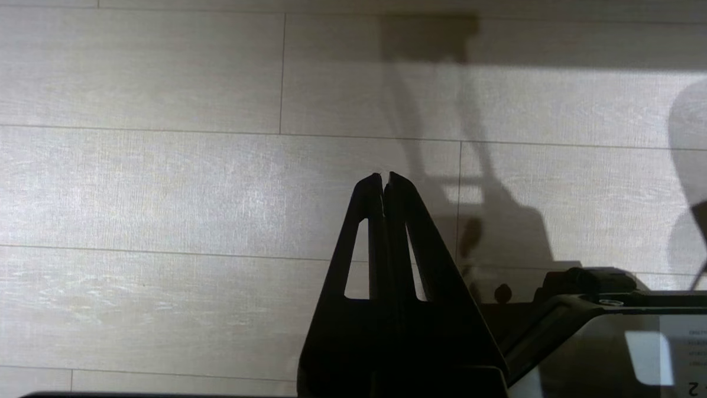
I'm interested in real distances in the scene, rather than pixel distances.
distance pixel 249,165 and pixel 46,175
13.6 inches
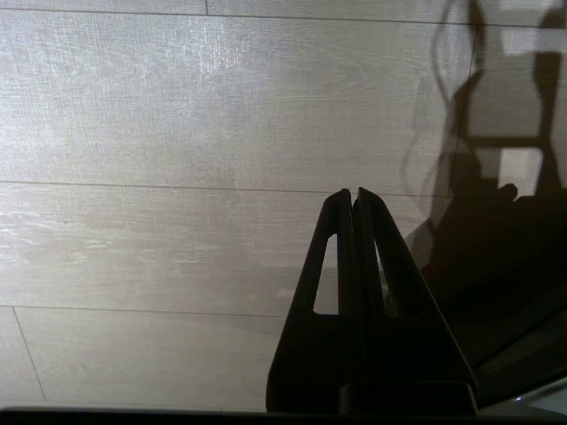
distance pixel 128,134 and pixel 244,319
11.8 inches
